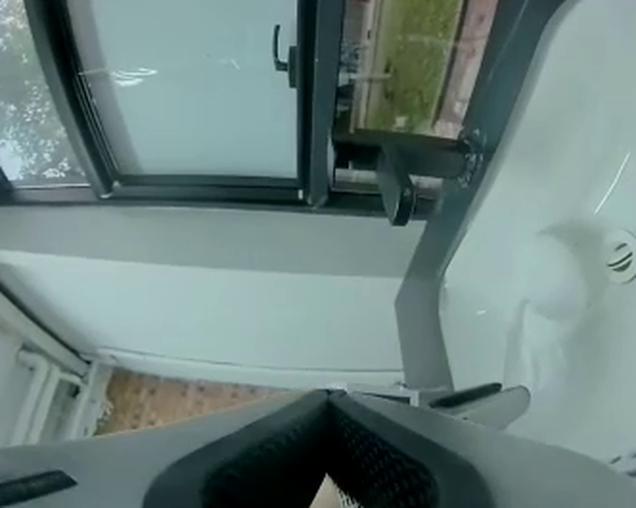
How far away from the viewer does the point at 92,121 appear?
1.022 m

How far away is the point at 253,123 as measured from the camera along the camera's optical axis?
102.7cm

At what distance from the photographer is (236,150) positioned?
3.658ft

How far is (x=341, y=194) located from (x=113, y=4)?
3.730 ft

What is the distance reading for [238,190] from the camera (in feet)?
4.035

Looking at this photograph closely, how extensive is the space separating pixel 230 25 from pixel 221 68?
0.149 meters

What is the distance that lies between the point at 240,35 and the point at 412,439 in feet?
3.578

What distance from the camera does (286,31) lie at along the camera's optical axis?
2.568 ft

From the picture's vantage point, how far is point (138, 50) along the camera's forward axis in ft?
2.705

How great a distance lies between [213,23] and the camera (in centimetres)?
76.9

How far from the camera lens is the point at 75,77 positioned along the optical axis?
0.864 metres

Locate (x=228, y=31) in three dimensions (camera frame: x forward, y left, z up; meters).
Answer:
(0.787, 0.297, 0.724)

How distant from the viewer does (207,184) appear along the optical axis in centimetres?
123.5

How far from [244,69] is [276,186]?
486mm

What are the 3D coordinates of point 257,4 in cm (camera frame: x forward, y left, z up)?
(72.5, 19.4, 77.3)

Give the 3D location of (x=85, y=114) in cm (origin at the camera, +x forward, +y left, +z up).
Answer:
(99.1, 101.4, 59.4)
